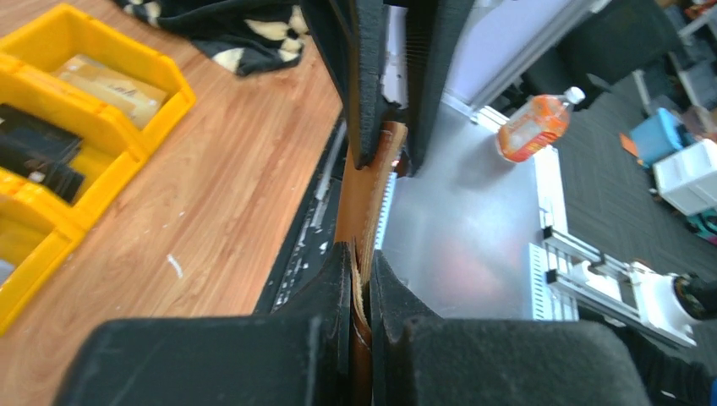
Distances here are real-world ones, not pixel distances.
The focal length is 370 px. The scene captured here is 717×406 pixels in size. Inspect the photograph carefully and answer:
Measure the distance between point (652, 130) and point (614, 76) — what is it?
1.895 metres

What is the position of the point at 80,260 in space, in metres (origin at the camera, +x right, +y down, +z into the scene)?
(-0.320, 0.061, 0.406)

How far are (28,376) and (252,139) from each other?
0.385 meters

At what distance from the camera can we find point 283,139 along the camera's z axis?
0.611m

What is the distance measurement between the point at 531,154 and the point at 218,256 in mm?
721

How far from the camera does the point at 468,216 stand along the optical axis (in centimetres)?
73.3

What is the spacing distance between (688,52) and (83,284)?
217.68 inches

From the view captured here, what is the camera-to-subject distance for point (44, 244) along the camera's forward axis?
0.361m

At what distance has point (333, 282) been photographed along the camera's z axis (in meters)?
0.100

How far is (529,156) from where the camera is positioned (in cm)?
86.2

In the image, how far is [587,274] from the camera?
2.649ft

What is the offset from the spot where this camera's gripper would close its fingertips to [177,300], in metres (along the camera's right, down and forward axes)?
(-0.223, 0.093, 0.283)

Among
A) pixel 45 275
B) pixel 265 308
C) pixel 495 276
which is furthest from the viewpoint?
pixel 495 276

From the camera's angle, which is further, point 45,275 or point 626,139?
point 626,139

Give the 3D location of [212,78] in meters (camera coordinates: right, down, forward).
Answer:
(-0.252, -0.213, 0.601)

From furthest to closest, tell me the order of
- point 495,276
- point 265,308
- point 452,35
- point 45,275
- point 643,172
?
point 643,172, point 495,276, point 265,308, point 45,275, point 452,35

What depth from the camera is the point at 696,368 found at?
0.815m

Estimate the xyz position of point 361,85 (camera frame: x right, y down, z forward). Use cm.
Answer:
(-0.1, -3.7, 11.3)

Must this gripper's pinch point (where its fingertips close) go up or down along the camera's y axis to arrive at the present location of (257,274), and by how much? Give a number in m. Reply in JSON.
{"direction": "down", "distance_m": 0.072}

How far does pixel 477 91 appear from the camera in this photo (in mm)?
885

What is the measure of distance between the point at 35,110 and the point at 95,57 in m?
0.120

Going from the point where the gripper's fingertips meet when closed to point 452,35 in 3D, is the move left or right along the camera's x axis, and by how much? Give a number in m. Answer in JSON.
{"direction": "right", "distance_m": 0.028}

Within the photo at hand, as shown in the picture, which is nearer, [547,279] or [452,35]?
[452,35]

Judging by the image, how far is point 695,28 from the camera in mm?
3850

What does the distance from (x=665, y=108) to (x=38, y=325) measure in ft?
16.784

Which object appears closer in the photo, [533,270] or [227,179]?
[227,179]

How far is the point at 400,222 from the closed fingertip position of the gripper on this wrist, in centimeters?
49.9
